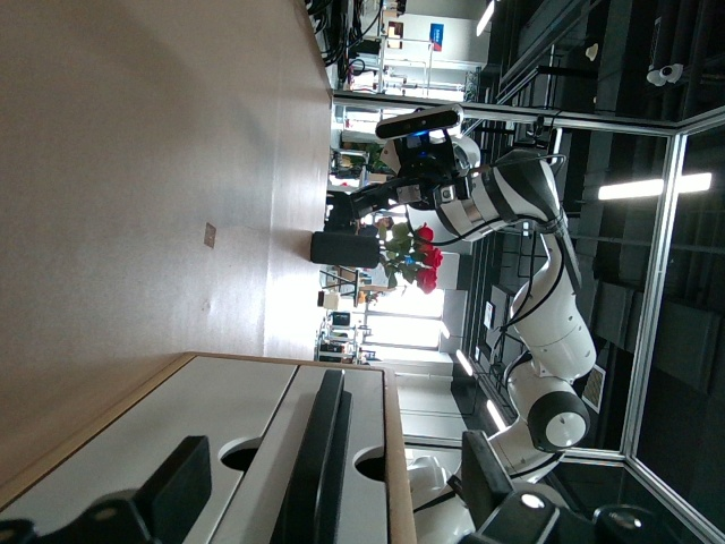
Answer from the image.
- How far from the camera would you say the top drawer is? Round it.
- 13 inches
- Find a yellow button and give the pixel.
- not in the image
